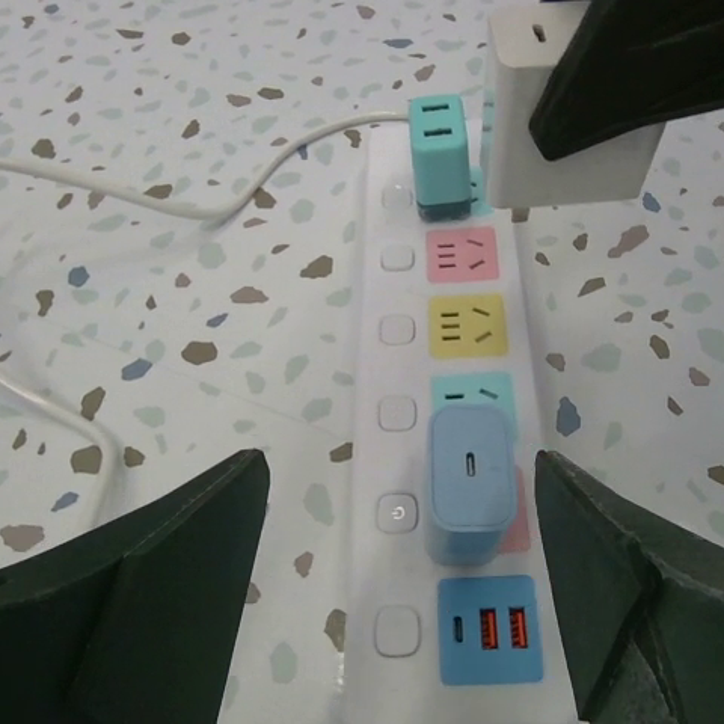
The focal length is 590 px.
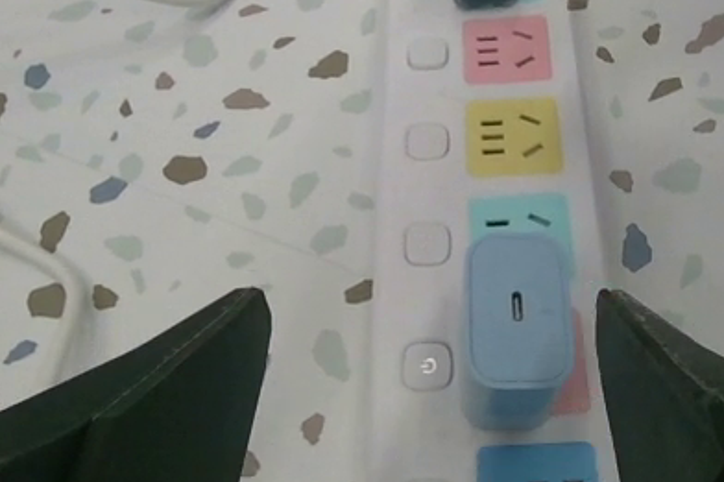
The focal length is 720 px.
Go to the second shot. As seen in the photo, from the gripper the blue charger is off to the right.
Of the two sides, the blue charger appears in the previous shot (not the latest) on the right.
